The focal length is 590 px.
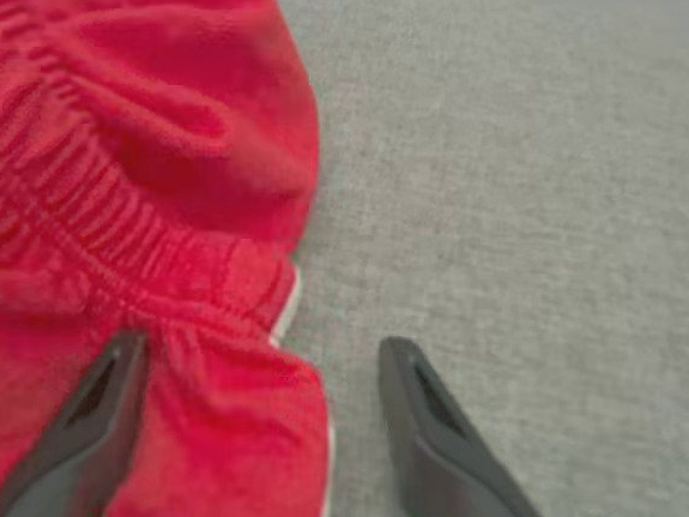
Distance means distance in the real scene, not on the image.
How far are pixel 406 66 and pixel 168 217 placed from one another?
0.310 ft

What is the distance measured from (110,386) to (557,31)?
18.0 centimetres

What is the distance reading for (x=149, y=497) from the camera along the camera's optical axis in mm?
77

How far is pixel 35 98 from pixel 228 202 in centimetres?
3.8

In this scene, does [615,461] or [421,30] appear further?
[421,30]

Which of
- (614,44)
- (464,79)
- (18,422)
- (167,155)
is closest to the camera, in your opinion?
(18,422)

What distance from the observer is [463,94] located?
0.166 meters

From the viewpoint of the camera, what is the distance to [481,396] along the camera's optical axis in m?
0.103

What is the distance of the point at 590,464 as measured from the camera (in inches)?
3.81

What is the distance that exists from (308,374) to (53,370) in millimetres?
43

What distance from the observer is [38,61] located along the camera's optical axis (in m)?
0.101

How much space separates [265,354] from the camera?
0.093 m

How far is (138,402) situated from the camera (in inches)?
3.40

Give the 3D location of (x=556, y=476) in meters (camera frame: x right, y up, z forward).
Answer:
(0.034, -0.035, 0.095)

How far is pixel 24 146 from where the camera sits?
0.315 feet

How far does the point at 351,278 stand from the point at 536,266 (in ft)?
0.125

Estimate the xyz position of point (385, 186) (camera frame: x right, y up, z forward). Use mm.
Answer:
(9, 16, 136)

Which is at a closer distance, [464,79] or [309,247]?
[309,247]

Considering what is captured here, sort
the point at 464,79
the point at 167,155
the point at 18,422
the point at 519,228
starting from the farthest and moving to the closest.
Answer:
the point at 464,79 > the point at 519,228 > the point at 167,155 > the point at 18,422

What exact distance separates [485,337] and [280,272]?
40mm

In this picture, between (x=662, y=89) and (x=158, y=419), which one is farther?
(x=662, y=89)

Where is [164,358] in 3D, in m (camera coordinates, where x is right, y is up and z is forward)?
(-0.030, -0.017, 0.095)

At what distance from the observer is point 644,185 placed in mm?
147
